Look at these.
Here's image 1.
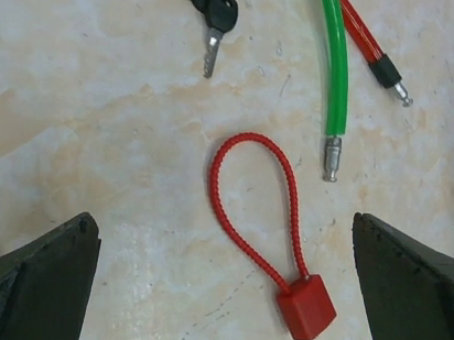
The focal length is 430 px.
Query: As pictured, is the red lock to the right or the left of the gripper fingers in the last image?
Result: right
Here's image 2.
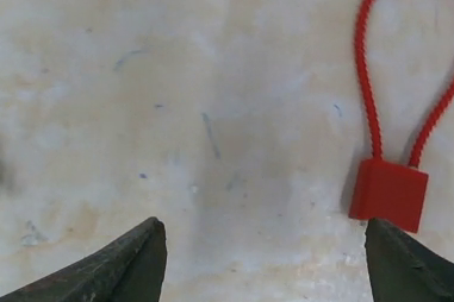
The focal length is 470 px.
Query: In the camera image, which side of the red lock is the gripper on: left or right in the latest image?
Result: left
